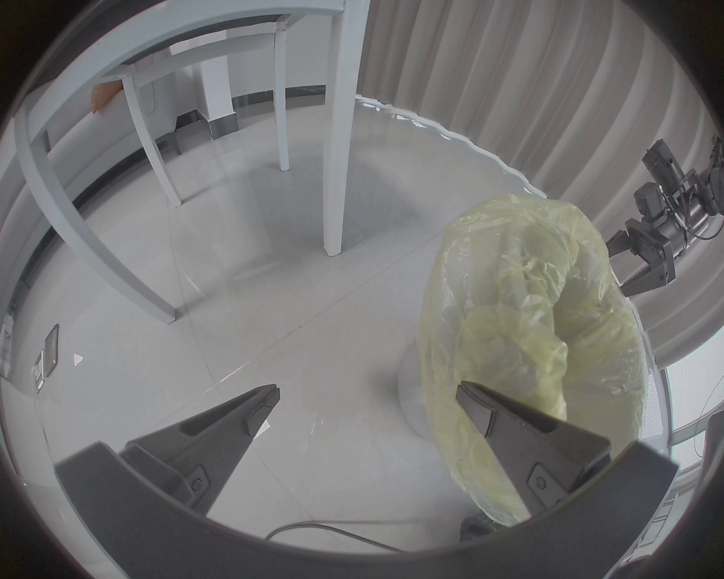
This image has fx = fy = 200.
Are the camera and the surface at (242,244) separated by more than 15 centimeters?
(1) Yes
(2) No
1
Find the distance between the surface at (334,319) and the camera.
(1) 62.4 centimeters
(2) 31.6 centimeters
2
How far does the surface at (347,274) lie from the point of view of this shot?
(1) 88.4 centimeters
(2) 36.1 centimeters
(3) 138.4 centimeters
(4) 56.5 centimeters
2
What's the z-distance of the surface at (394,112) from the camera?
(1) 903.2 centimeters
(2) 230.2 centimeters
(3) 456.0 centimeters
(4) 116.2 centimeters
4
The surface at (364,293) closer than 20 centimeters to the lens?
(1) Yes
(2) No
2
